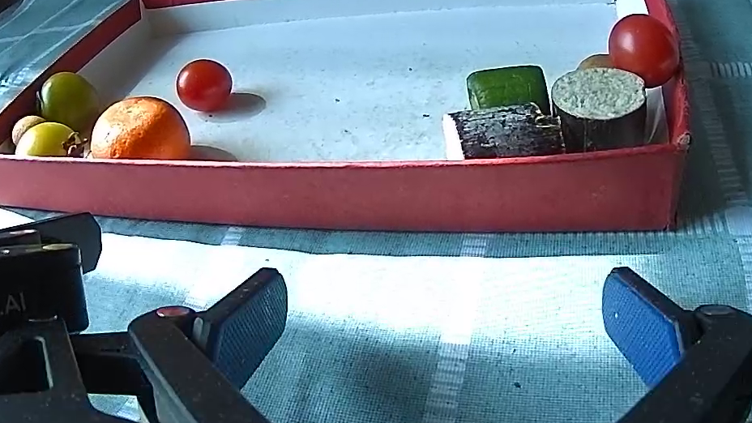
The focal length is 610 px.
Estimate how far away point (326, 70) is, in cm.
30.2
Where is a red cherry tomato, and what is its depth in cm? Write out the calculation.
Position in the image: (643, 47)
Edge pixels: (612, 27), (677, 70)
Span in the image = sqrt((677 - 612)^2 + (70 - 27)^2) = 78 px
True span ≈ 2.8 cm
Distance from the camera = focal length * true span / span in the image = 610 * 2.8 / 78 = 21.9 cm
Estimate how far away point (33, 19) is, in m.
0.500
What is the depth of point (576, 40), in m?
0.300
